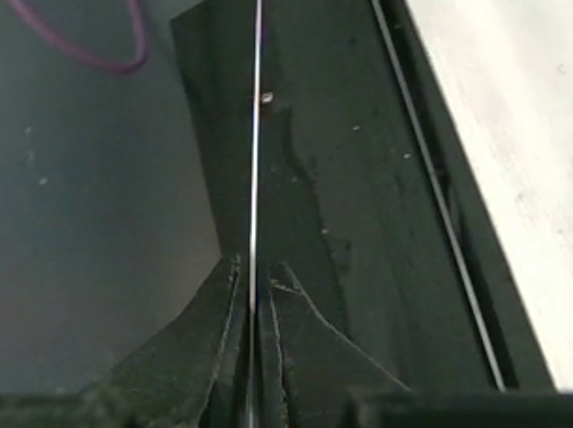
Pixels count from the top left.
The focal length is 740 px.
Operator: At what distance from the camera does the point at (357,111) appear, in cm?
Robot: approx. 41.9 cm
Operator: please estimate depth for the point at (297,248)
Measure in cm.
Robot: approx. 42.4 cm
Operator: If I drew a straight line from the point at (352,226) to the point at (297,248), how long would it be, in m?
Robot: approx. 0.035 m
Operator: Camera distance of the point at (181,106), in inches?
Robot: approx. 18.9 in
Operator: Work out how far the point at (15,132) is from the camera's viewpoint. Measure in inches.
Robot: approx. 21.9 in
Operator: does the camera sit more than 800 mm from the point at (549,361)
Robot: no
